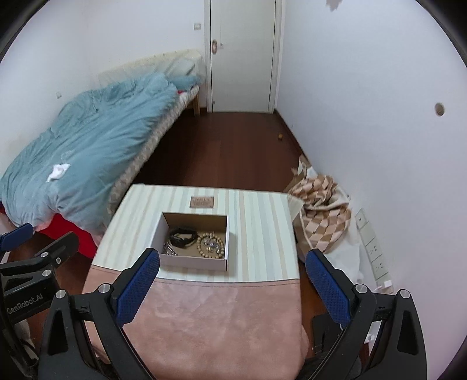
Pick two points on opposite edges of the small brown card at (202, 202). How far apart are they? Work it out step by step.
True size ≈ 7.5 cm
Edges: (190, 202), (213, 202)
Size in the image = 213 - 190 = 23 px
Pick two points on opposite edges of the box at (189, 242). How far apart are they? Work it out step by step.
True size ≈ 13.6 cm
Edges: (189, 268), (191, 213)
Size in the image = √((191 - 189)² + (268 - 213)²) = 55 px
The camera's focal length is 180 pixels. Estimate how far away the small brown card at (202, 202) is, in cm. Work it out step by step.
Distance from the camera = focal length · true size / size in the image = 180 · 7.5 / 23 = 58.7 cm
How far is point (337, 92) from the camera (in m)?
0.811
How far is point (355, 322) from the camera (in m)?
0.045
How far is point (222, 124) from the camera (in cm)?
202.1
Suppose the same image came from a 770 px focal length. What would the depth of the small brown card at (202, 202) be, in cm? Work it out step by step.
Distance from the camera = focal length · true size / size in the image = 770 · 7.5 / 23 = 251.1 cm
